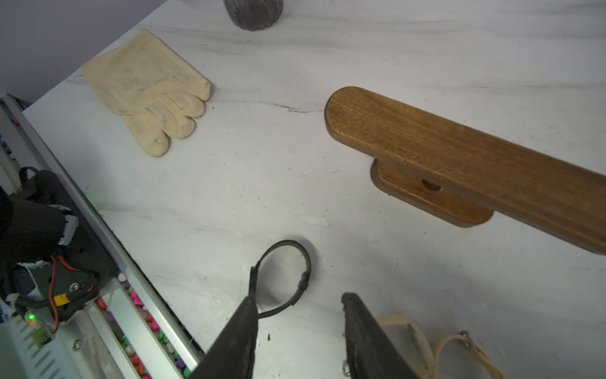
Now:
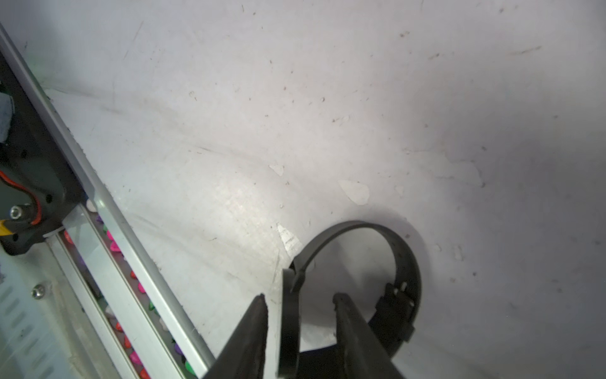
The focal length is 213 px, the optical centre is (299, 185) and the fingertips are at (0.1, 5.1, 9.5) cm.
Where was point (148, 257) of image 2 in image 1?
[162, 301]
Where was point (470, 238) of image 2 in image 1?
[328, 250]
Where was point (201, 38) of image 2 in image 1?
[198, 177]
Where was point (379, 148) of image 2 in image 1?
[285, 216]
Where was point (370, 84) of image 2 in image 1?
[278, 189]
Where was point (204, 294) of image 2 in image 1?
[199, 314]
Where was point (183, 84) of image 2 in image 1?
[187, 198]
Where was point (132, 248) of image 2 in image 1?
[151, 299]
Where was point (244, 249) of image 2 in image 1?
[223, 280]
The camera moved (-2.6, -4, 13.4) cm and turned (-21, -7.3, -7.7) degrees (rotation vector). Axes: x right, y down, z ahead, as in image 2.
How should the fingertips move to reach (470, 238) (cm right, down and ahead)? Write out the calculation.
Match in image 1: (328, 250)
Lens distortion: small
With the camera's turn undone = (328, 250) rotated by (21, 7.3, 7.7) degrees = (351, 176)
Parallax in x = 351 − 470 = -119 px
Pixels from centre = 351 − 299 = 52 px
Depth = (focal length × move right − pixels from centre × move ahead) / parallax = (213 × (-2.6) − 52 × 13.4) / (-119) = (-553.8 − 696.8) / (-119) = -1250.6 / (-119) = 10.5 cm
Right of the camera = (x − centre x) × depth / focal length = (470 − 299) × 10.5 / 213 = 8.4 cm
Down from the camera = (y − centre y) × depth / focal length = (238 − 185) × 10.5 / 213 = 2.6 cm
From the fingertips = (right, down, depth) − fingertips = (8.4, 2.6, 10.5) − (0.1, 5.1, 9.5) = (8.3, -2.5, 1.0) cm
Is that point where the fingertips would close? no
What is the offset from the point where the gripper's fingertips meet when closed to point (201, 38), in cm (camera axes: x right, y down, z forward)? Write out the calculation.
Match in image 1: (198, 177)
Lens distortion: small, but non-square pixels can throw off triangulation
Estimated depth ≈ 14.0 cm
Right of the camera ≈ -6.4 cm
Down from the camera ≈ -9.0 cm
From the fingertips = (right, down, depth) − fingertips = (-6.4, -9.0, 14.0) − (0.1, 5.1, 9.5) = (-6.5, -14.1, 4.5) cm
Is that point where the fingertips would close? no
